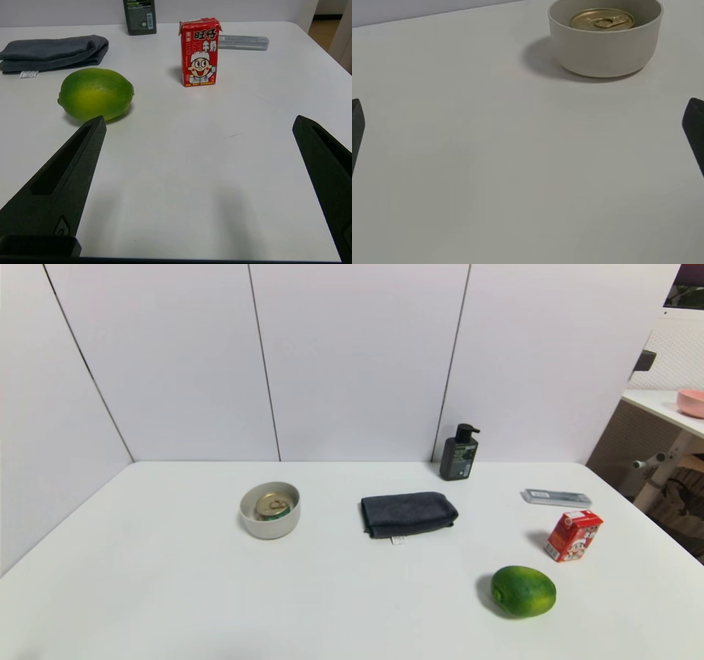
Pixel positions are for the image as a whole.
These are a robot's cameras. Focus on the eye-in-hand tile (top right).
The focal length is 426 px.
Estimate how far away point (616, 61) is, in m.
0.41
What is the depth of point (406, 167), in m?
0.36
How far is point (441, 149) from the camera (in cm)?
37.3
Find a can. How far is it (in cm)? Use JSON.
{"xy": [602, 18], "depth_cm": 46.1}
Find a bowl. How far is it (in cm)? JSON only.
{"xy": [605, 53], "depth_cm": 40.0}
